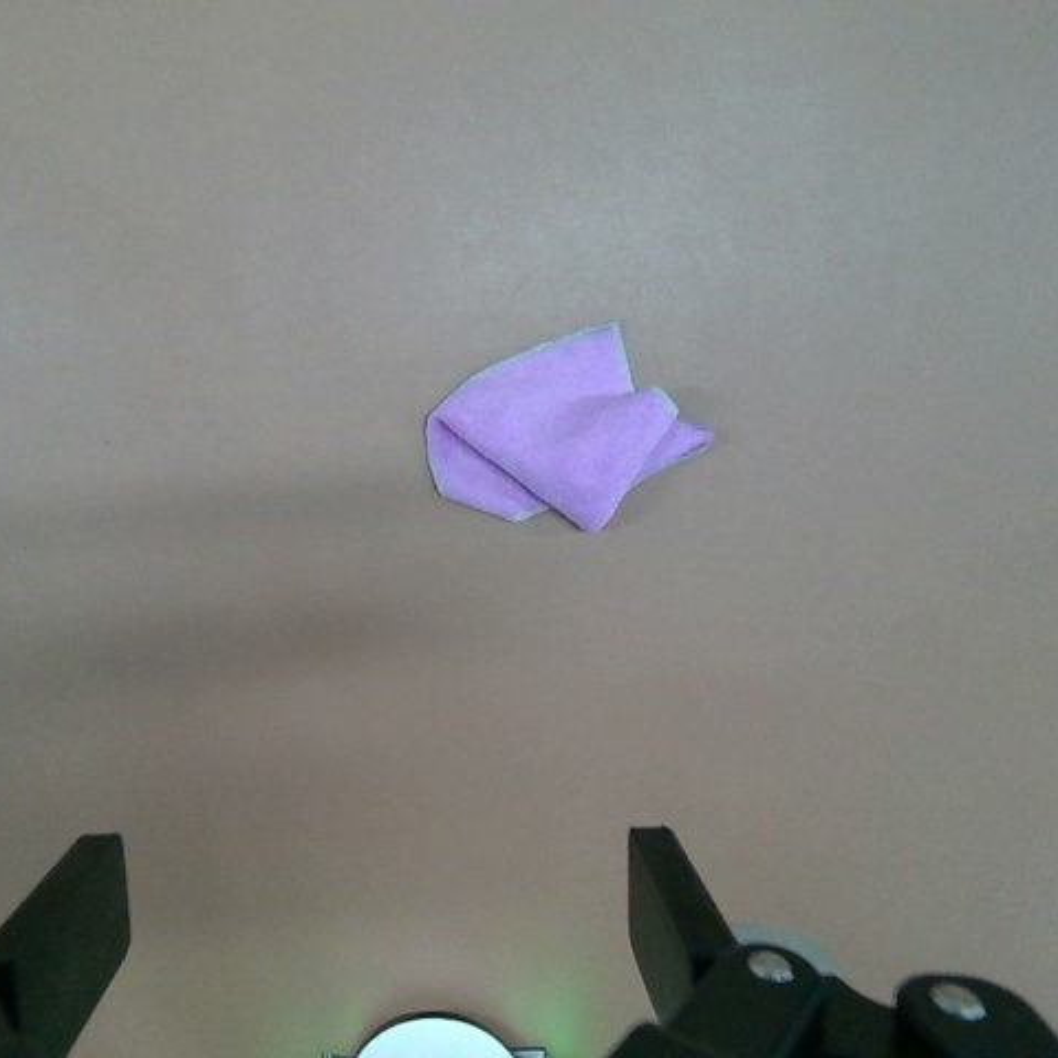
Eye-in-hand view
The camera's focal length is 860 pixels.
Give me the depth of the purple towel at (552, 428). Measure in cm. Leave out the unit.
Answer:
58.6
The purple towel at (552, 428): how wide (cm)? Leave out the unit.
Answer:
14.3
